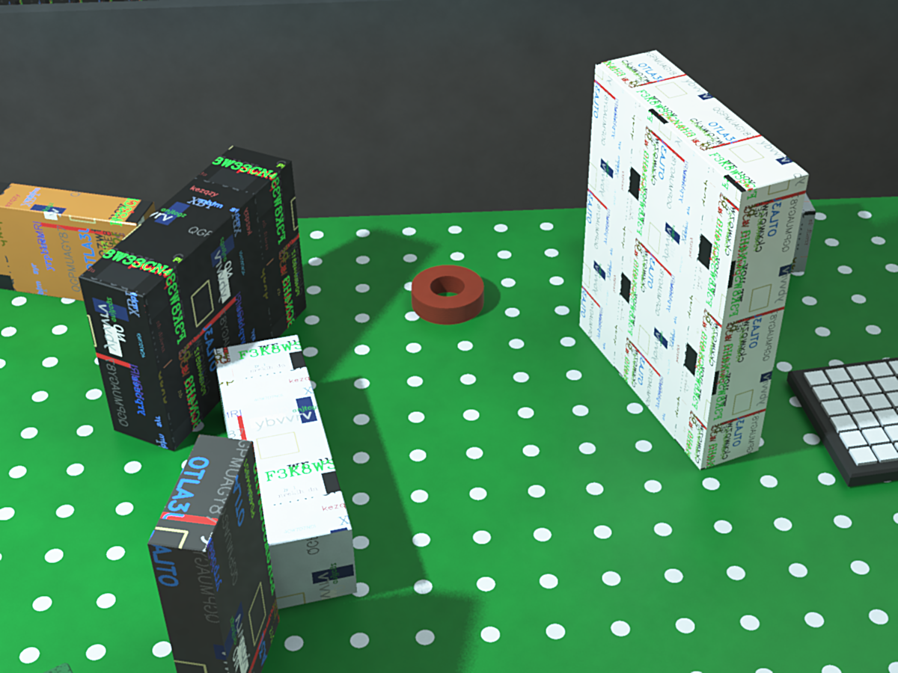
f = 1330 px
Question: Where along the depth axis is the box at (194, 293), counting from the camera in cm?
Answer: roughly 104.6 cm

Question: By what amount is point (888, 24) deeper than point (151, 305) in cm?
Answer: roughly 50.1 cm

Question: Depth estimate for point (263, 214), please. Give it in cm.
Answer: roughly 111.2 cm

